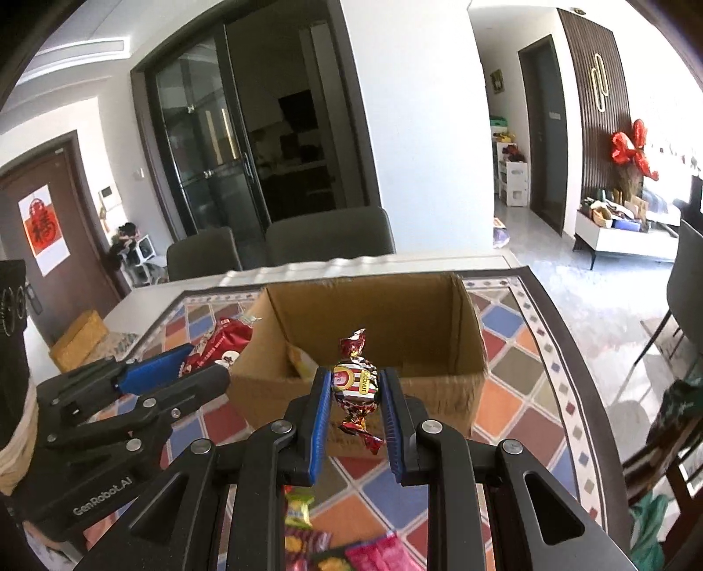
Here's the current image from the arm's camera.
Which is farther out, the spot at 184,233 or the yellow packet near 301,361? the spot at 184,233
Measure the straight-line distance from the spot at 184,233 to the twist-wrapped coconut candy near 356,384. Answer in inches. approx. 85.1 in
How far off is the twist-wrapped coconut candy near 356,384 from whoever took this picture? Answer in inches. approx. 4.2 in
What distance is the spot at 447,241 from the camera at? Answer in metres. approx. 1.400 m
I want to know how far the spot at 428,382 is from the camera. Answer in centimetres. approx. 16.9 cm
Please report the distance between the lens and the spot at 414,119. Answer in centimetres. approx. 104.4 cm
